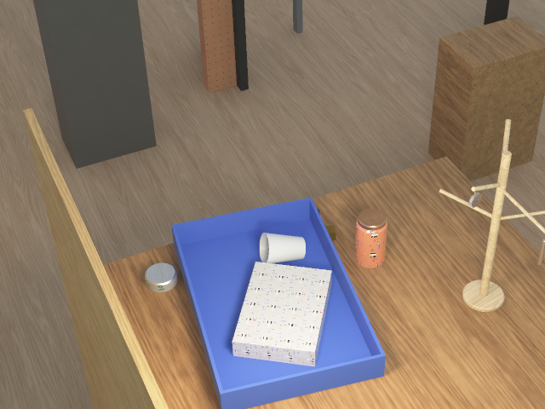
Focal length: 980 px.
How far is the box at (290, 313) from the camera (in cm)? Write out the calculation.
Physical size ~ 20.8 cm
Edges: (242, 307), (324, 318)
Size in pixels = sqrt((324 - 242)**2 + (318 - 307)**2) = 83 px
Depth = focal length * physical size / size in pixels = 980 * 20.8 / 83 = 245.6 cm
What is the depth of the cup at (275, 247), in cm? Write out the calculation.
Physical size ~ 12.8 cm
Edges: (259, 247), (305, 247)
Size in pixels = 305 - 259 = 46 px
Depth = focal length * physical size / size in pixels = 980 * 12.8 / 46 = 272.7 cm
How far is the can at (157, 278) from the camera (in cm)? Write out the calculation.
Physical size ~ 8.3 cm
Edges: (145, 278), (176, 278)
Size in pixels = 176 - 145 = 31 px
Depth = focal length * physical size / size in pixels = 980 * 8.3 / 31 = 262.4 cm
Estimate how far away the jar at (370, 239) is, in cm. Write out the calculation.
Physical size ~ 16.3 cm
Edges: (369, 268), (372, 209)
Size in pixels = sqrt((372 - 369)**2 + (268 - 209)**2) = 59 px
Depth = focal length * physical size / size in pixels = 980 * 16.3 / 59 = 270.7 cm
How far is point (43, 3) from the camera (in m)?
3.683
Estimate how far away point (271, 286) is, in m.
2.509
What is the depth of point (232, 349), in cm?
239.4
